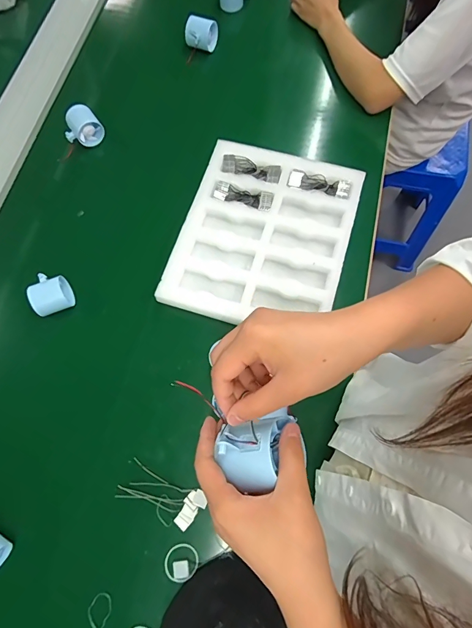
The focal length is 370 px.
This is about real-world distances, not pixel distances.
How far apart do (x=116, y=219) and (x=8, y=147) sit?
24.6 cm

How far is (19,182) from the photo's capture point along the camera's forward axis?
2.586 ft

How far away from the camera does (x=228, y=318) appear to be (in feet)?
1.944

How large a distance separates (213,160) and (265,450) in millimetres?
573

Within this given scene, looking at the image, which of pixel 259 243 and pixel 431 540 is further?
pixel 259 243

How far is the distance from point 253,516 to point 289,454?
4.6cm

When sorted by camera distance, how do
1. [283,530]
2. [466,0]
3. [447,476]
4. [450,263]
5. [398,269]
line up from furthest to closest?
[398,269] > [466,0] > [450,263] > [447,476] > [283,530]

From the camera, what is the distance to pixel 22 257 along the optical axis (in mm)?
843

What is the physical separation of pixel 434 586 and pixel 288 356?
0.551 ft

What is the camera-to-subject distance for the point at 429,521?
0.242 m

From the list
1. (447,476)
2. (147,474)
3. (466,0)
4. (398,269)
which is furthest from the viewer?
(398,269)

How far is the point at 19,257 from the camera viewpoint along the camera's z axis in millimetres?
841

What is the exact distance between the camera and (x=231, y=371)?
252 mm

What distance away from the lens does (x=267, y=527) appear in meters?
0.233

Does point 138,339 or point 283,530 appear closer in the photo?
point 283,530

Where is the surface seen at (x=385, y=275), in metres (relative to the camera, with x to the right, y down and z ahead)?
(0.606, -0.156, 1.502)

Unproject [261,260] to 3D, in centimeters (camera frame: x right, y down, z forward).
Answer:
(4.2, -8.9, 62.5)

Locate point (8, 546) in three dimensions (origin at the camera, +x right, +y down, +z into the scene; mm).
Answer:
(-321, 328, 516)

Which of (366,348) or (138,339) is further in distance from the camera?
(138,339)

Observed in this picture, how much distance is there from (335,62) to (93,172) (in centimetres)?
57.6

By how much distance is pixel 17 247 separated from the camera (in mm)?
836

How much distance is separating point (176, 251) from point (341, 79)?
21.07 inches

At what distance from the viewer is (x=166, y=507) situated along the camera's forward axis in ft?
1.695
